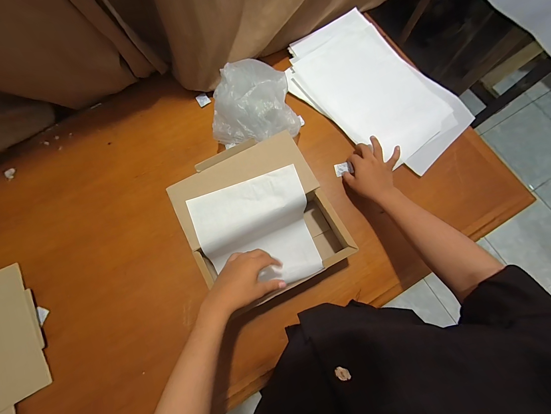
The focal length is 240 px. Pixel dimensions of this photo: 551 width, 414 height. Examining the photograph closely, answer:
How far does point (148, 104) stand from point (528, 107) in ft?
6.142

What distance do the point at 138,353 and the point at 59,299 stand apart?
21.2cm

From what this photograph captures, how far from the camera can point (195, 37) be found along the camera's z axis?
46.3 centimetres

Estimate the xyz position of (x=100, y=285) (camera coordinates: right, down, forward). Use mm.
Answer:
(-377, 169, 521)

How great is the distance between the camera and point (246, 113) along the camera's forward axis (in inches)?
19.12

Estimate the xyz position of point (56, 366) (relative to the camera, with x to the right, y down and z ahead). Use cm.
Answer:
(-44.9, 32.7, 49.8)

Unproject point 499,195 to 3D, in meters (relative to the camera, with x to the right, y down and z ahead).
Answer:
(0.506, -0.027, 0.549)

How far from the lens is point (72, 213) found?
1.804 feet

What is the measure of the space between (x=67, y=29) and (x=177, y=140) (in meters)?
0.261

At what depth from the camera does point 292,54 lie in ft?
2.040

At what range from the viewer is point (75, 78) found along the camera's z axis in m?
0.478

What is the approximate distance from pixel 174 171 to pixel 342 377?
53.8 centimetres

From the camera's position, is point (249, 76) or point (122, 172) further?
point (122, 172)

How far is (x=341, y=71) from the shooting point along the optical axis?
0.621 meters

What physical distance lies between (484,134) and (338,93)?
1331 mm

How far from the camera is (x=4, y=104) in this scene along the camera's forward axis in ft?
1.760

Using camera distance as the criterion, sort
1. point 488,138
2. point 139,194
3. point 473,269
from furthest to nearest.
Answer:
point 488,138 > point 139,194 > point 473,269

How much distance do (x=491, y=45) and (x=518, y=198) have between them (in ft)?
2.889

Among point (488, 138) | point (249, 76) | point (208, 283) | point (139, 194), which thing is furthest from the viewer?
point (488, 138)

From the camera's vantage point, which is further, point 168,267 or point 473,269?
point 168,267

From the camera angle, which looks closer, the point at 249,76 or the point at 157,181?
the point at 249,76

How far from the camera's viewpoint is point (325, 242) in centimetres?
53.4

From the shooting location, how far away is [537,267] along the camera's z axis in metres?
1.205
